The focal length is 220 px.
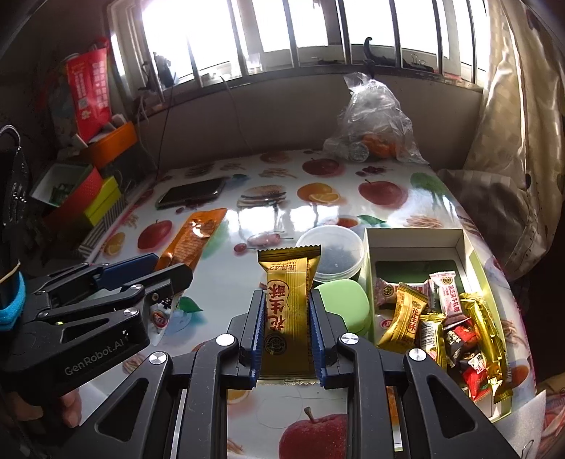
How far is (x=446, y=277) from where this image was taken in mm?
204

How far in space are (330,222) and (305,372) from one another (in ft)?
0.875

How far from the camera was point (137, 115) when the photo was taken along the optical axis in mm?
556

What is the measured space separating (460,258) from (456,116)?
520mm

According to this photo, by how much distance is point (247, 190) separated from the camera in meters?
0.446

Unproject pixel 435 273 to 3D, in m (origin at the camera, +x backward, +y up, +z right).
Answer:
(-0.219, -0.051, 0.183)

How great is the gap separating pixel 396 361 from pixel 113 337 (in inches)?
4.34

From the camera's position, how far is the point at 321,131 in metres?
0.566

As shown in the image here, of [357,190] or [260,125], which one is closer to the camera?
[357,190]

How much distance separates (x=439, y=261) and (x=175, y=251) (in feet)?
0.992

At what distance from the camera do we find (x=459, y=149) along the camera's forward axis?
512mm

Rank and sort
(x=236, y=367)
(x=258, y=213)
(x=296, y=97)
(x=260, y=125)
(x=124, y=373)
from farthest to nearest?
(x=260, y=125)
(x=296, y=97)
(x=258, y=213)
(x=124, y=373)
(x=236, y=367)

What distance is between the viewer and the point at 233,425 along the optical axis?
0.480 ft

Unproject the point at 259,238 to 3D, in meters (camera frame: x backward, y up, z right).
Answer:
(-0.332, -0.013, -0.034)

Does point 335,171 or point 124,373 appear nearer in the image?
point 124,373

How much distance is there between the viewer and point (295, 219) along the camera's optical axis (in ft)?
1.155

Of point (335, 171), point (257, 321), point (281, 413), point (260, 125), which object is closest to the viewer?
point (257, 321)

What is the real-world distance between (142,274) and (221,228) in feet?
0.706

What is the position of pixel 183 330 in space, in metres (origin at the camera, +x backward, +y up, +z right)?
(-0.232, -0.122, -0.121)

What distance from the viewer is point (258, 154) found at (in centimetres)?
58.1

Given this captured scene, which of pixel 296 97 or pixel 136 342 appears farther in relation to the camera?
pixel 296 97

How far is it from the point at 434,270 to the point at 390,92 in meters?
0.345

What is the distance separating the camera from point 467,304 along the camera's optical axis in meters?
0.169
